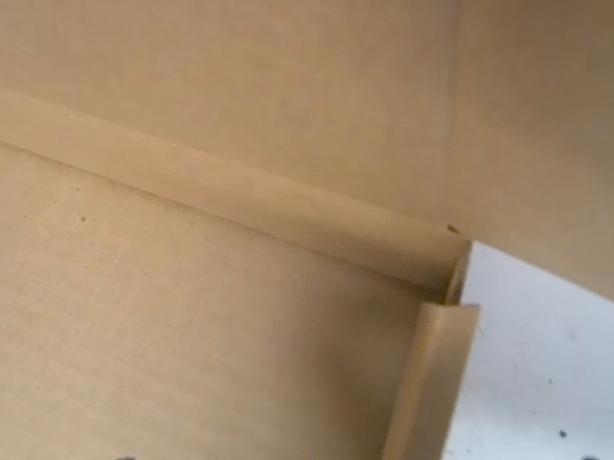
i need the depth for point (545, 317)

~0.19 metres

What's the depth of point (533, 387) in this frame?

~0.19 metres

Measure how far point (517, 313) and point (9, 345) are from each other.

~0.18 metres

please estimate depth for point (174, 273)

~0.20 metres

